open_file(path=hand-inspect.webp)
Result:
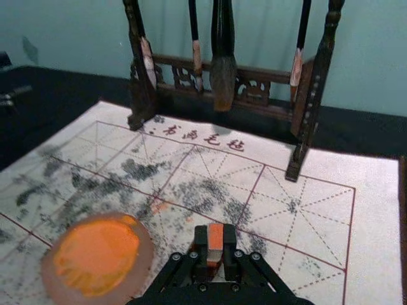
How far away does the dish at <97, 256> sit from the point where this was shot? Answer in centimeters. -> 22.6 centimetres
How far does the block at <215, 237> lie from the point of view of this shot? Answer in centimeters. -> 15.5 centimetres
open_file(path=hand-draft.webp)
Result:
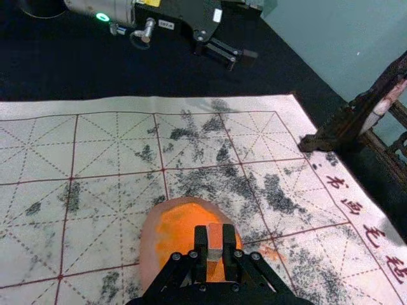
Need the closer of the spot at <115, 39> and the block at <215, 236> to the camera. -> the block at <215, 236>
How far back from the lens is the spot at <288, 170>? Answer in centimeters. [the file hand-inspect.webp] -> 28.5 centimetres
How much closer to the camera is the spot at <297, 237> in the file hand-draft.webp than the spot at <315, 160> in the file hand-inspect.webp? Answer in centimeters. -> 4.7 centimetres
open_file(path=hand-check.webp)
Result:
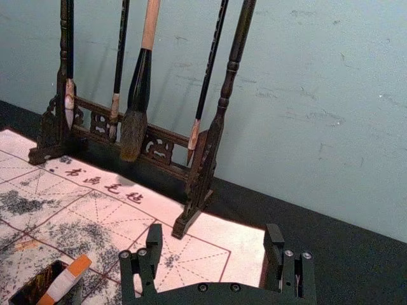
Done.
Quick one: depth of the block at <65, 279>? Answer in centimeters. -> 17.2 centimetres
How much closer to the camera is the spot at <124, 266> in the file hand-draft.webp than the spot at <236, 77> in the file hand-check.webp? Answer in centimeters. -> 17.8 centimetres
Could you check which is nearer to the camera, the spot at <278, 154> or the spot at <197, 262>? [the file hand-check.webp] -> the spot at <197, 262>
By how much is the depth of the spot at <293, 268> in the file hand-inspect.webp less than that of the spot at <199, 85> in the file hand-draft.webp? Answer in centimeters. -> 20.4 centimetres
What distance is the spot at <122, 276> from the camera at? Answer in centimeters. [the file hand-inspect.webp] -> 21.1 centimetres
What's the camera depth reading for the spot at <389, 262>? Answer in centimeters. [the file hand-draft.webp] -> 25.4 centimetres
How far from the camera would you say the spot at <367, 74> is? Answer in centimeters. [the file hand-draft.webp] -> 41.4 centimetres
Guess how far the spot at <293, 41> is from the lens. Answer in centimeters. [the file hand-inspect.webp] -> 36.2 centimetres
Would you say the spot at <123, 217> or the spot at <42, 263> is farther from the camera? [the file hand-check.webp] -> the spot at <123, 217>
